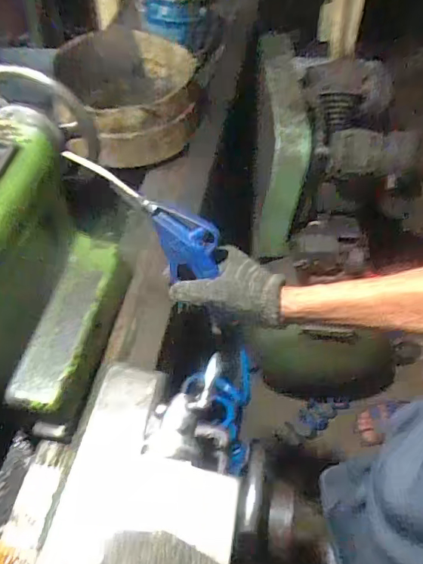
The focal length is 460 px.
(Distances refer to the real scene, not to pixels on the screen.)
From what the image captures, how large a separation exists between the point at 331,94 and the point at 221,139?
1.048 feet

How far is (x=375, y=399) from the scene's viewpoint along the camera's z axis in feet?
4.799

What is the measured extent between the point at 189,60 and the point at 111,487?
91.4 cm

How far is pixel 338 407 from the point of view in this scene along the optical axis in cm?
146.2

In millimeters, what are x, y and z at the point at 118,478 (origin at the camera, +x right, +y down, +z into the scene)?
(-118, 248, 551)

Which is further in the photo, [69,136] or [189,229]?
[69,136]

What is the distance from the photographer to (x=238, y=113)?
1056 millimetres

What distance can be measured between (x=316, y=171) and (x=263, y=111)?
0.618 ft

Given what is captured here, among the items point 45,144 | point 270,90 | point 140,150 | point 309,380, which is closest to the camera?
point 45,144

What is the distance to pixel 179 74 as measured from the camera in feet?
3.679

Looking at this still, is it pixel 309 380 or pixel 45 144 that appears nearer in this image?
pixel 45 144

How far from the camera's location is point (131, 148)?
933mm

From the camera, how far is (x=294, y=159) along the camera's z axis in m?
1.096

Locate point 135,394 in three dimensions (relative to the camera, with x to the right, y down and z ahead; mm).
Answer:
(-103, 153, 606)

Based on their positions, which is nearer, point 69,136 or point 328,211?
point 69,136

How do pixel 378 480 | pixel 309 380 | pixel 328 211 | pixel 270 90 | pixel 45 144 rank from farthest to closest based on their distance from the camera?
1. pixel 309 380
2. pixel 328 211
3. pixel 270 90
4. pixel 45 144
5. pixel 378 480

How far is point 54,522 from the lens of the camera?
1.629ft

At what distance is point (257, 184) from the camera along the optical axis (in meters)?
1.140

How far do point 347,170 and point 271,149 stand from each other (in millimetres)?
178

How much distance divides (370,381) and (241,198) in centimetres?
72.8

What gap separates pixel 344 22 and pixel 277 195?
3.422ft

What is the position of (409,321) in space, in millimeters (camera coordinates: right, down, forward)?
(202, 42, 488)

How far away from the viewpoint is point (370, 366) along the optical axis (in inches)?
56.18
